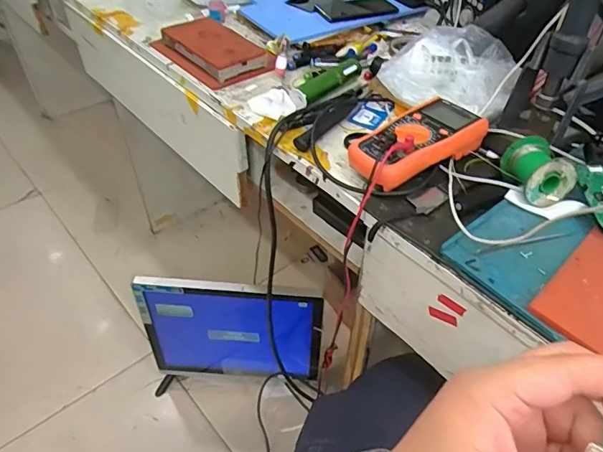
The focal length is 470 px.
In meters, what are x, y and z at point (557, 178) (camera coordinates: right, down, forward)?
(0.298, -0.056, 0.527)

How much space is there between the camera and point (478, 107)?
2.084ft

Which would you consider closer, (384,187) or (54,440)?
(384,187)

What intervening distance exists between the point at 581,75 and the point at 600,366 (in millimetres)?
472

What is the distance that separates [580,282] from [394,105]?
0.387m

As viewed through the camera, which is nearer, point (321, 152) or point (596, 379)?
point (596, 379)

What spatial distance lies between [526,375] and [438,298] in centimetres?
33.5

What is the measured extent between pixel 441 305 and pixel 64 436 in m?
1.058

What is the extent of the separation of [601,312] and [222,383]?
97.6 centimetres

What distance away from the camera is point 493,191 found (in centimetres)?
56.1

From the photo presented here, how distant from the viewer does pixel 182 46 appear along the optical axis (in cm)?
79.3

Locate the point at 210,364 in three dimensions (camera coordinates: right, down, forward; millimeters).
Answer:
(-225, 347, 1191)

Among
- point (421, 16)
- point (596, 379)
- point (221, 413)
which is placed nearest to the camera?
point (596, 379)

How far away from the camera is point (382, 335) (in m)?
0.769

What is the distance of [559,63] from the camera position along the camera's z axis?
56.3 centimetres

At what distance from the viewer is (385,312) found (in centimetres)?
63.3

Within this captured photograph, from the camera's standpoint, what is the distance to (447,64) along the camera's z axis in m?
0.719

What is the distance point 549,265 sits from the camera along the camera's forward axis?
48.6cm

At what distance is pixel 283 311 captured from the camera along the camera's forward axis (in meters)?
1.225

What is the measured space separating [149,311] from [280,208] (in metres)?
0.429

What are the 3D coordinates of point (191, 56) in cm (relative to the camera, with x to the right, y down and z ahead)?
(-18.0, -27.9, 78.4)

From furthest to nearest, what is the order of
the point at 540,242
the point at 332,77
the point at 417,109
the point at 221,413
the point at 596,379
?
the point at 221,413
the point at 332,77
the point at 417,109
the point at 540,242
the point at 596,379

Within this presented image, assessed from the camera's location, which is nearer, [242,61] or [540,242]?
[540,242]
